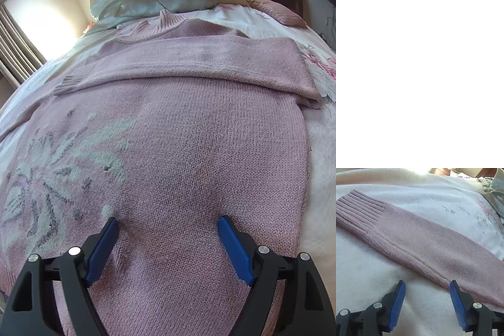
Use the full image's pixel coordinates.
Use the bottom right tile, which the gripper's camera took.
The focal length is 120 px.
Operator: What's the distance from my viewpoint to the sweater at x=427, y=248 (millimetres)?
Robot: approx. 178 millimetres
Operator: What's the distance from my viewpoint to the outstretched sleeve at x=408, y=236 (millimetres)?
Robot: approx. 171 millimetres
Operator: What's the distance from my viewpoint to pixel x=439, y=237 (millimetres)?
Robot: approx. 204 millimetres
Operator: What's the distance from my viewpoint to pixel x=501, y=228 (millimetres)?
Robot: approx. 538 millimetres
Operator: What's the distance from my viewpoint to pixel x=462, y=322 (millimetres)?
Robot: approx. 68 millimetres
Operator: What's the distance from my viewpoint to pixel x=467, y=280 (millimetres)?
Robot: approx. 187 millimetres
